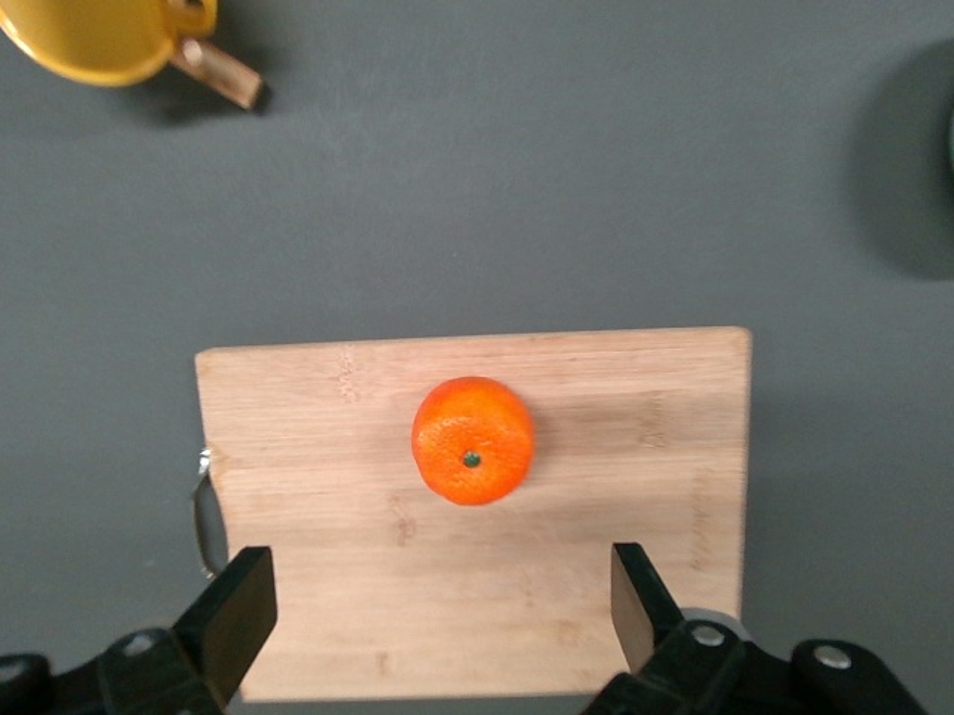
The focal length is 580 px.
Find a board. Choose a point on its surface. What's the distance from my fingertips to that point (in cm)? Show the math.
Where the fingertips would meet: pixel (445, 582), depth ≈ 16.4 cm
Board: pixel (415, 595), depth ≈ 37.2 cm
Forward = object depth - fingertip depth = 37.2 - 16.4 = 20.8 cm
Right of the fingertips ≈ -3.3 cm
Down from the fingertips ≈ 8.7 cm
Straight-line distance = sqrt(forward^2 + right^2 + down^2) = sqrt(20.8^2 + (-3.3)^2 + 8.7^2) = 22.8 cm
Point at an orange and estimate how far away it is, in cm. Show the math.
Location: (471, 432)
Edge pixels: (473, 377), (473, 504)
Size in pixels = 504 - 377 = 127 px
True size ≈ 6.9 cm
Distance = focal length * true size / size in pixels = 580 * 6.9 / 127 = 31.5 cm
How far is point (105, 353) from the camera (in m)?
0.36
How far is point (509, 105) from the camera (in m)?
0.33
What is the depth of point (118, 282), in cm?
35.1
